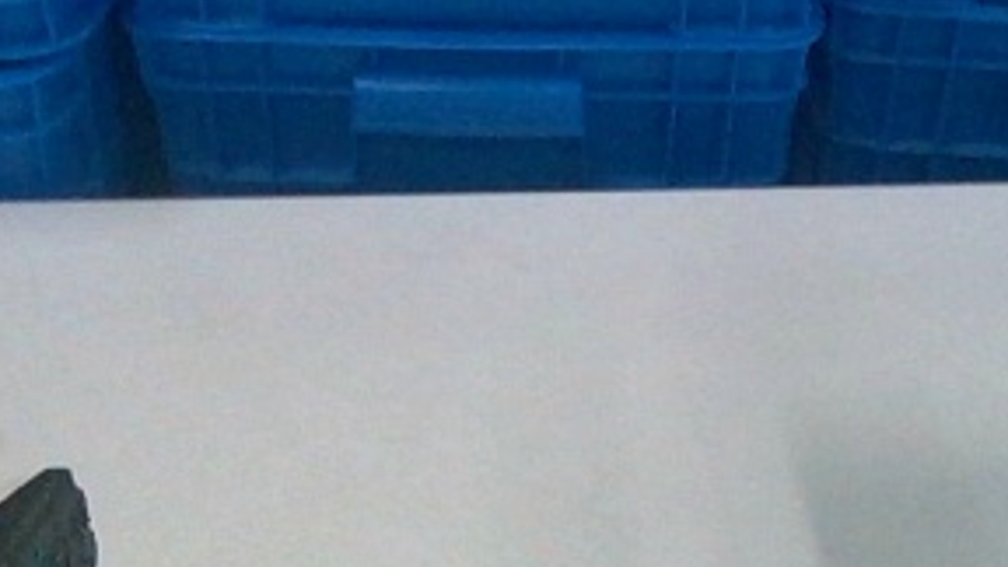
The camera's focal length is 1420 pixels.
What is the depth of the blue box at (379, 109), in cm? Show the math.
Real size ≈ 29.0 cm
Edges: (158, 106), (787, 116)
Size in pixels = √((787 - 158)² + (116 - 106)²) = 629 px
Depth = focal length · real size / size in pixels = 1420 · 29.0 / 629 = 65.5 cm
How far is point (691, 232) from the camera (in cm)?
58.7
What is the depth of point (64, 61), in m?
0.60
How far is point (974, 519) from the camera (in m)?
0.44
